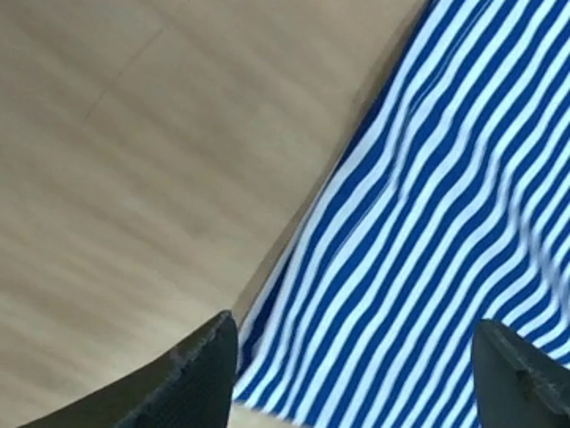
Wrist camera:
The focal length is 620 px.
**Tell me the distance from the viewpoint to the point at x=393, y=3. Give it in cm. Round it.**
22 centimeters

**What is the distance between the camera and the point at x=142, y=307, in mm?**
218 millimeters

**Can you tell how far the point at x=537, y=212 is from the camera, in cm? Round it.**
26 centimeters

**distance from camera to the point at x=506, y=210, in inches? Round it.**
10 inches

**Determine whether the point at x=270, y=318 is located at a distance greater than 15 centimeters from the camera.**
yes

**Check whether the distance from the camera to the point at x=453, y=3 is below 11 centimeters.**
no

